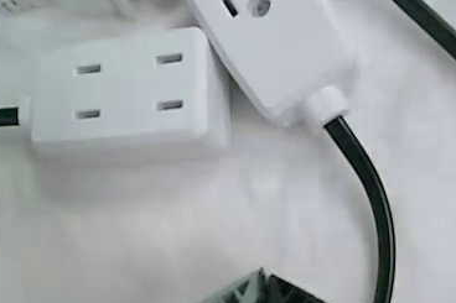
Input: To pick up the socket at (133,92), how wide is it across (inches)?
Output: 1.1
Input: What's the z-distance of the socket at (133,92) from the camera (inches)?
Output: 5.4
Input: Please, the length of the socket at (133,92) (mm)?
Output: 50
